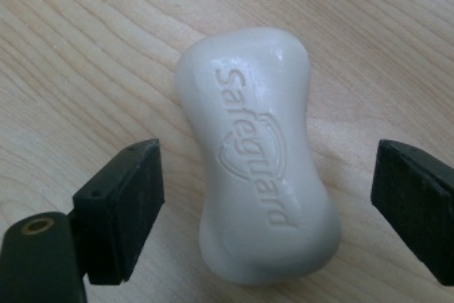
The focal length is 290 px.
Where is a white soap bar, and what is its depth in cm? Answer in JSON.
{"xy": [270, 226], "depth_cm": 9.3}
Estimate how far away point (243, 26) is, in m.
0.131
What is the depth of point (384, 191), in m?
0.090
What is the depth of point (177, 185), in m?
0.126
